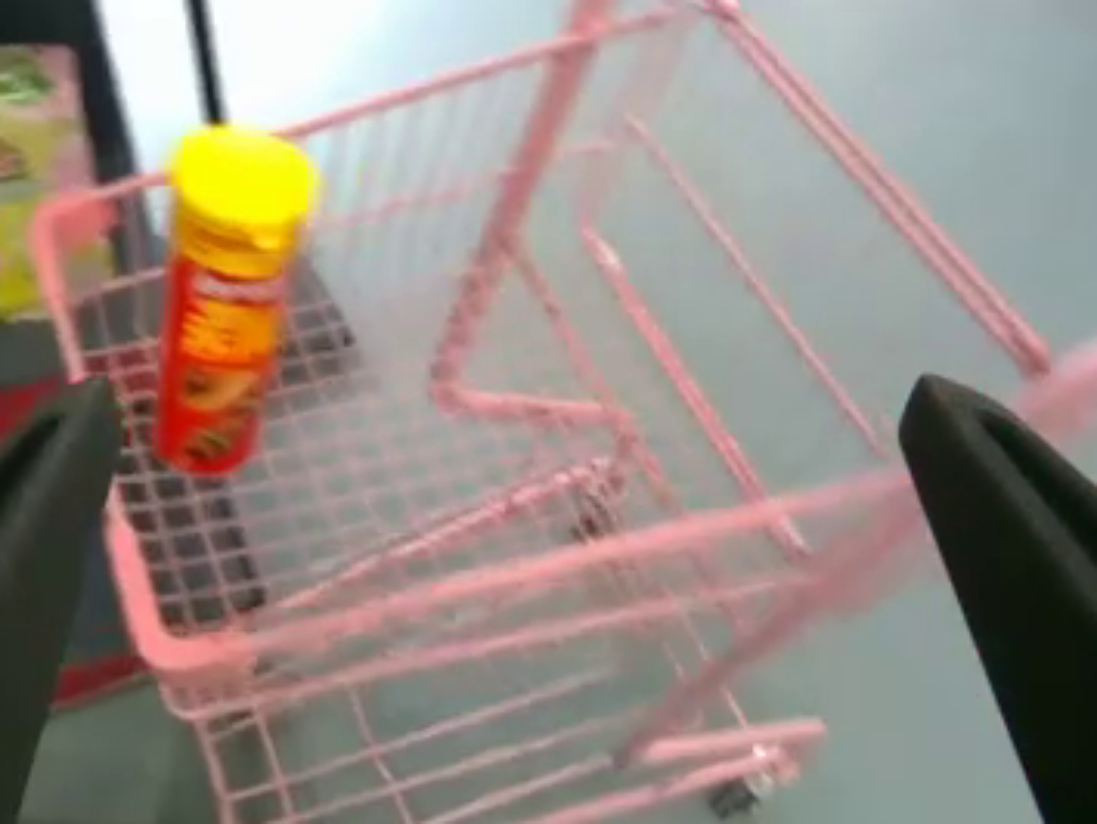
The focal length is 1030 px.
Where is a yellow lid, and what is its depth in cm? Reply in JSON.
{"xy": [240, 171], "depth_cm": 48.1}
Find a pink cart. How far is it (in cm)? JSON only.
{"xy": [453, 540], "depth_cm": 118.1}
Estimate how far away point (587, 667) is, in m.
1.195
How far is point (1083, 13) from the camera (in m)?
2.023
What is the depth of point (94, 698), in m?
1.141
